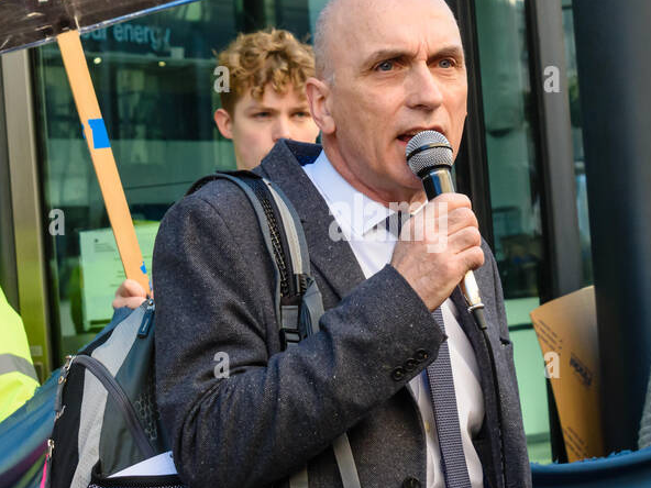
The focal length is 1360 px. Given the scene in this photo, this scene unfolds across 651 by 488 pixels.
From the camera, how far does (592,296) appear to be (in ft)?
17.9

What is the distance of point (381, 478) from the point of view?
75.0 inches

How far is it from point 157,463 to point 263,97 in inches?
99.8

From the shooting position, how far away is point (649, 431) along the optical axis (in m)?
4.16

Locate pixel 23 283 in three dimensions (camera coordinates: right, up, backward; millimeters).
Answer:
(-1705, -222, -7787)

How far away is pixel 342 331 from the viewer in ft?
5.95

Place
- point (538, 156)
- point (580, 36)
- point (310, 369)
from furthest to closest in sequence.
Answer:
point (538, 156) → point (580, 36) → point (310, 369)

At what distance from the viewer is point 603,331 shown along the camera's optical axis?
510 cm

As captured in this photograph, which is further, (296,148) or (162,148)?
(162,148)

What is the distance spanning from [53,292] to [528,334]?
2.76 meters

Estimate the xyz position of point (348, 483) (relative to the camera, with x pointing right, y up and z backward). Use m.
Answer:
(0.03, -0.33, -1.88)

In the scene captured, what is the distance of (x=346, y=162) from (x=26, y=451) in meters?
2.58

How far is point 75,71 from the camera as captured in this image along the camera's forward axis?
402cm

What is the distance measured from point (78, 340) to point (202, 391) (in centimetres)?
617

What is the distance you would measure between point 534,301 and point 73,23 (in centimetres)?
351

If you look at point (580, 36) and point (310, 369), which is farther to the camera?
point (580, 36)

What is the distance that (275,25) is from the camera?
24.3 ft

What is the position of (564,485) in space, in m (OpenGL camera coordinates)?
(0.68, -0.69, -3.84)

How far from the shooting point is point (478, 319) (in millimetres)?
2079

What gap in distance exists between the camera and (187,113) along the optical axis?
7.69 meters

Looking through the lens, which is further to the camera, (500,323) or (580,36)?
(580,36)

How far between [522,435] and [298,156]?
58 centimetres

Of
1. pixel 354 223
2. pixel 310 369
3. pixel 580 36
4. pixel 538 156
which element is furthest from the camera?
pixel 538 156
